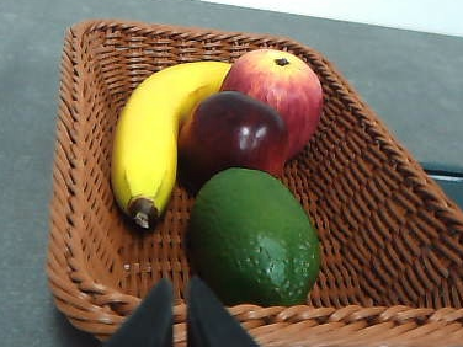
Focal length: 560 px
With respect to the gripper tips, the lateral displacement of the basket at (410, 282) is 111 millimeters right.
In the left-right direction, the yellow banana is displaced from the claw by 12 millimeters left.
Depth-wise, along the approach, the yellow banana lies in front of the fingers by 232 millimeters.
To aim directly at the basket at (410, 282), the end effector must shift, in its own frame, down.
